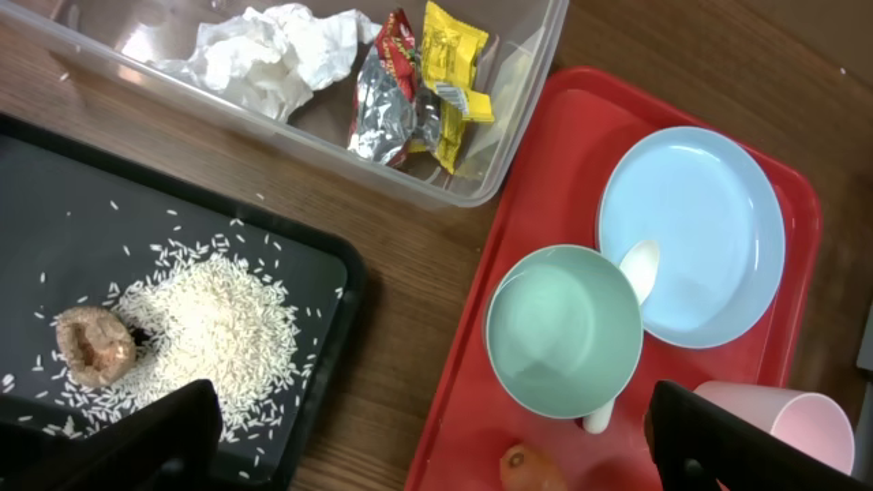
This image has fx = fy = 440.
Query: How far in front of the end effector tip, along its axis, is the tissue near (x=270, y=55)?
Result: 21.9 cm.
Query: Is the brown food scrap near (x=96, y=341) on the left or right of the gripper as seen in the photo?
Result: Left.
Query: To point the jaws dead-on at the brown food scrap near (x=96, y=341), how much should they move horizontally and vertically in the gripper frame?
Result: Left 20.4 cm, down 9.5 cm.
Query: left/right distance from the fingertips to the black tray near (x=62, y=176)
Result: Left 24.4 cm.
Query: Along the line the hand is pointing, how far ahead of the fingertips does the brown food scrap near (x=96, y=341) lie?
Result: 13.9 cm.
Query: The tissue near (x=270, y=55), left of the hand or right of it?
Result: Left.
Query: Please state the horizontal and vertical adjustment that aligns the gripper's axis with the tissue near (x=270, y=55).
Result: Left 10.1 cm, up 5.9 cm.
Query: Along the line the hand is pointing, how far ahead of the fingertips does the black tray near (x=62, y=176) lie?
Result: 20.4 cm.
